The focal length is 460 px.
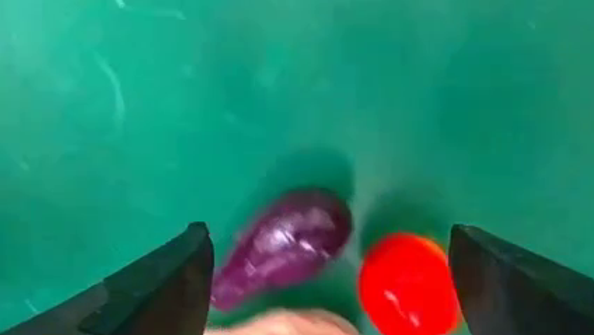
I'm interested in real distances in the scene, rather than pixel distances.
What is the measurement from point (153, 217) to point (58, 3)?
75mm

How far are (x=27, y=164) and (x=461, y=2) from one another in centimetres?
15.0

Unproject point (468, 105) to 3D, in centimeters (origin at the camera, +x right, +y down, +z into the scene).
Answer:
(5.1, -1.8, 13.5)

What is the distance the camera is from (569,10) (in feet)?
0.407

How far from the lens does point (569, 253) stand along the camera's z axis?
147mm

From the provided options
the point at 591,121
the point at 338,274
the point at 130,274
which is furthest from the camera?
the point at 338,274

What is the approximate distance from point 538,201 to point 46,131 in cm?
16.2

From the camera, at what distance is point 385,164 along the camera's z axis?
143mm

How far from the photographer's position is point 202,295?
0.094m

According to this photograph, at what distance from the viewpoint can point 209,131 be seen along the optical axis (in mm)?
145

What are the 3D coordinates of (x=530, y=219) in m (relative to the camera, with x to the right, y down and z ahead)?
(0.074, 0.016, 0.144)

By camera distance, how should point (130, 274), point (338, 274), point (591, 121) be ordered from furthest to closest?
point (338, 274) > point (591, 121) > point (130, 274)

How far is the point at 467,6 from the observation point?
0.126m

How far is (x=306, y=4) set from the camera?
0.130 m

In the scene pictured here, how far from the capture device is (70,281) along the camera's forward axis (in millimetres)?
170

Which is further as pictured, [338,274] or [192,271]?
[338,274]

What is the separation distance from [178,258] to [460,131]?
9.3cm

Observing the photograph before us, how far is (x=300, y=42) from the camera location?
134 millimetres

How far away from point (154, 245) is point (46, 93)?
0.063 m

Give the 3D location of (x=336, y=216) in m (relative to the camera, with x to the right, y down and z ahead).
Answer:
(0.012, 0.015, 0.135)

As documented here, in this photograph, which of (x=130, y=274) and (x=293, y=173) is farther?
(x=293, y=173)

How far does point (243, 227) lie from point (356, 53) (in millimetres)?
68
